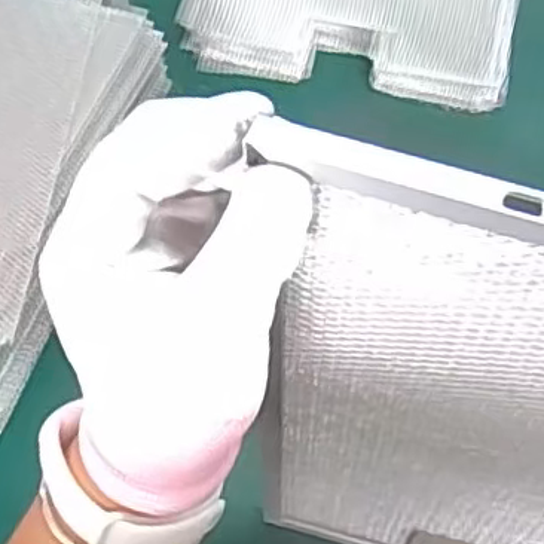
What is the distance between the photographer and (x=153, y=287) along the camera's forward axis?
0.26 meters

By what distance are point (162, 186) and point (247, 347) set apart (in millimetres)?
55

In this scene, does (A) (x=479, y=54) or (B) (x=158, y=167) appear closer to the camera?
(B) (x=158, y=167)

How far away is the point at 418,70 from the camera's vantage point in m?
0.69

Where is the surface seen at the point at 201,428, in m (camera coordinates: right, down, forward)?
(-0.022, 0.048, 0.267)

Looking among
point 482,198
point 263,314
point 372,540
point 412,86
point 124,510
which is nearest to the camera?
point 482,198

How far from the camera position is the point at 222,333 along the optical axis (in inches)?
10.13

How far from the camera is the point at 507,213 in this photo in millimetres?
220

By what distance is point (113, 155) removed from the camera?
0.24m

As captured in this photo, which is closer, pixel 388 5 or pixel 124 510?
pixel 124 510

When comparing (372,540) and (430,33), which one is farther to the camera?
(430,33)

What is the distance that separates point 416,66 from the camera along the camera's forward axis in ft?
2.27

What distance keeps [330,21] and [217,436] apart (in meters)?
0.52

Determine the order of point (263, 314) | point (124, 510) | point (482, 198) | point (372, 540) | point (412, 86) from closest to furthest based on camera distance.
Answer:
point (482, 198) → point (263, 314) → point (124, 510) → point (372, 540) → point (412, 86)

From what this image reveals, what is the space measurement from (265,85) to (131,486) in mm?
482

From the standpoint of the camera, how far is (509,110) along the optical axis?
69.7 centimetres

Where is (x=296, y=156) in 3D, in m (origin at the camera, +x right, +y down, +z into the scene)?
(0.007, -0.031, 0.230)

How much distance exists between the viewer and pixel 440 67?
0.69 m

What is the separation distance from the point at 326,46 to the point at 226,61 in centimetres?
8.4

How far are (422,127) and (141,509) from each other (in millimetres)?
481

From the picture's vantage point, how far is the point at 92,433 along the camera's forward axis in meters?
0.29

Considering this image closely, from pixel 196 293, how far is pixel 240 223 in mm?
27

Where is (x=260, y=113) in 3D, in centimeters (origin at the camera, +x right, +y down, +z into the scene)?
(-0.3, -4.3, 22.9)
